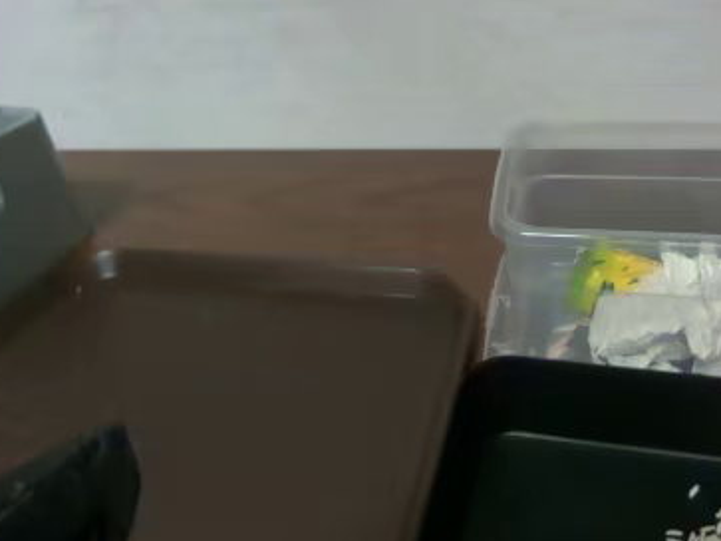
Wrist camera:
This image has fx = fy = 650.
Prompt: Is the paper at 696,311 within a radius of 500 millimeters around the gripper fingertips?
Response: Yes

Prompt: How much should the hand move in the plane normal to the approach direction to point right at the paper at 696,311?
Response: Right 128 millimeters; down 97 millimeters

